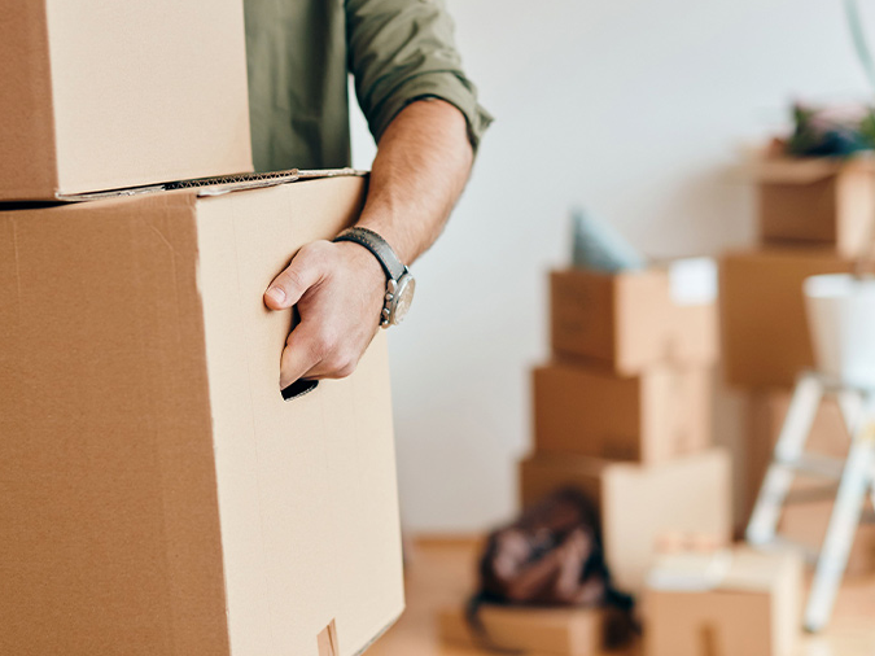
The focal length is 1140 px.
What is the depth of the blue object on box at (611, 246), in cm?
289.1
